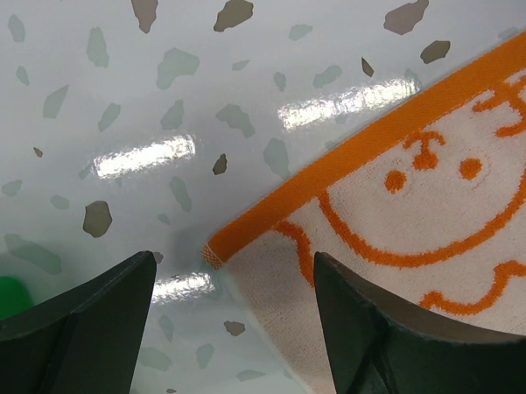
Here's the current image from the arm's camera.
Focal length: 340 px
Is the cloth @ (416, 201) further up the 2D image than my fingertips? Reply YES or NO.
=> YES.
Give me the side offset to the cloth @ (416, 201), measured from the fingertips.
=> Roughly 3 inches right for the cloth.
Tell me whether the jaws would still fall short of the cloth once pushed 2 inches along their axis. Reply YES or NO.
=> NO
